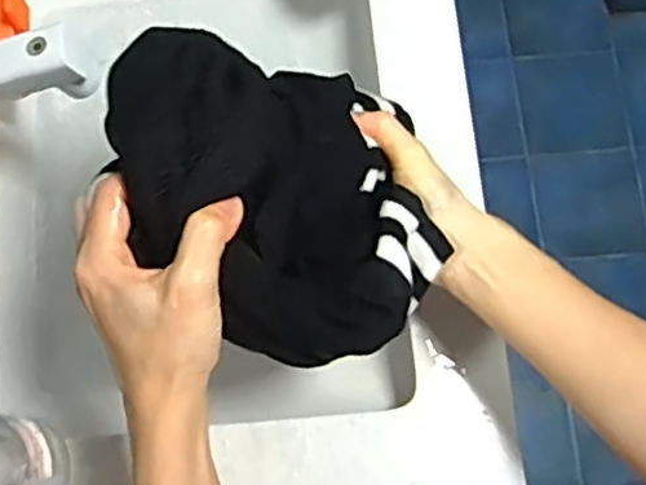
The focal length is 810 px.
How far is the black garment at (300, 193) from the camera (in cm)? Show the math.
Edge pixels: (127, 244), (449, 244)
Physical size ≈ 17.4 cm
Size in pixels = 449 − 127 = 322 px
Depth = focal length × physical size ÷ size in pixels = 810 × 17.4 ÷ 322 = 43.8 cm
